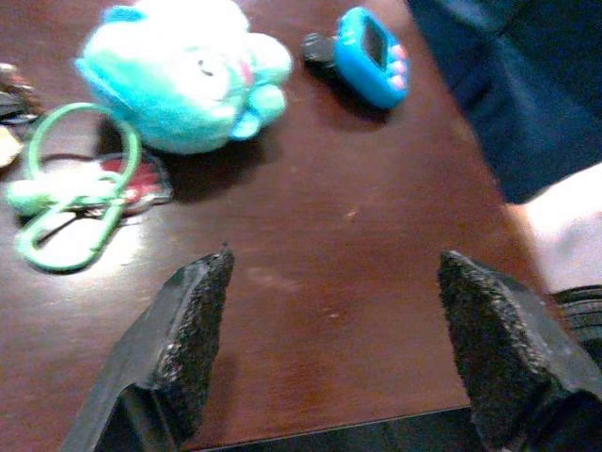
Q1. What's the z-distance of the spot at column 282, row 72 from the camera (centimetres)? No need to be exact. Number only.
A1. 22

Q2. I need to know which is nearer the camera, the spot at column 377, row 236 or the dark brown table at column 310, row 282.
A2. dark brown table at column 310, row 282

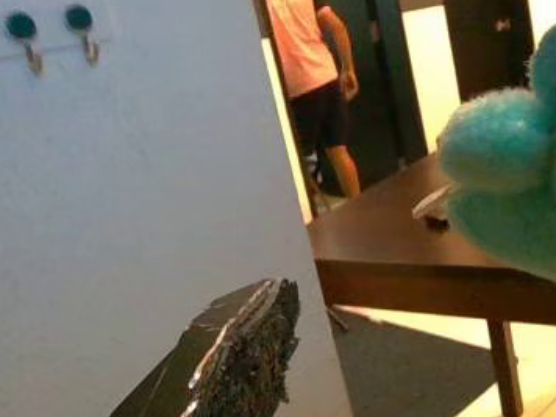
Q3. What's the z-distance of the spot at column 508, row 230 from the camera (centimetres)? No need to be exact. Number only.
A3. 11

Q4. I need to know which is nearer the camera, the spot at column 191, row 71 or the spot at column 502, row 136.
A4. spot at column 502, row 136

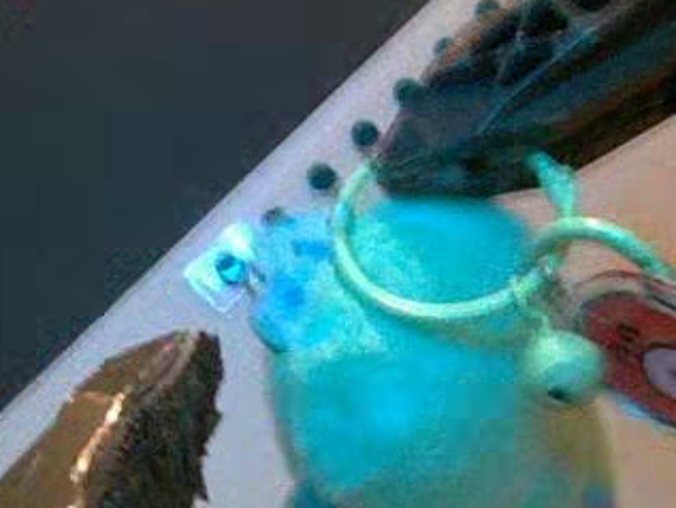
Q5. What's the z-distance of the spot at column 489, row 410 from the camera (centimetres)? No need to be exact. Number only.
A5. 14

Q6. I need to know which is nearer the camera, the spot at column 615, row 124 or the spot at column 58, row 112.
A6. spot at column 615, row 124

